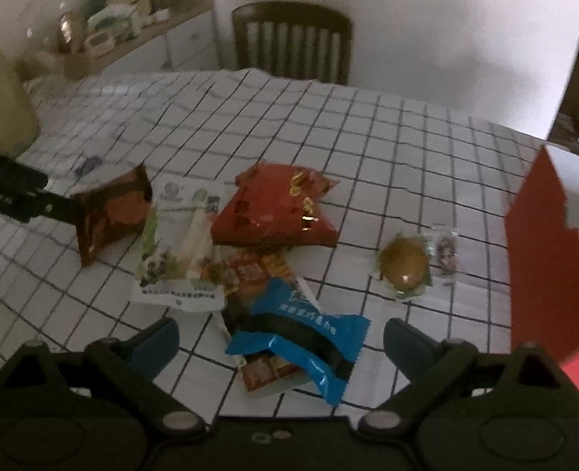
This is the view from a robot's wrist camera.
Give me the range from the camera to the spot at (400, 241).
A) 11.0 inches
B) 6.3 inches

A

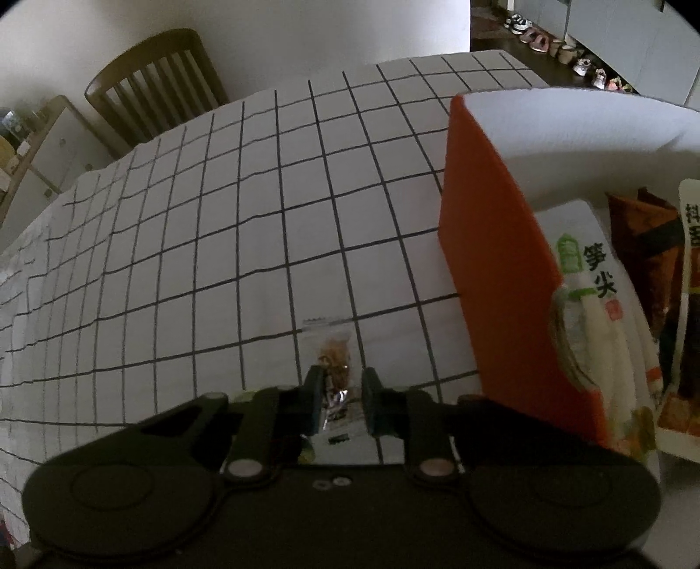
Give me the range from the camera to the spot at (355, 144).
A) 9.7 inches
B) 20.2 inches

A

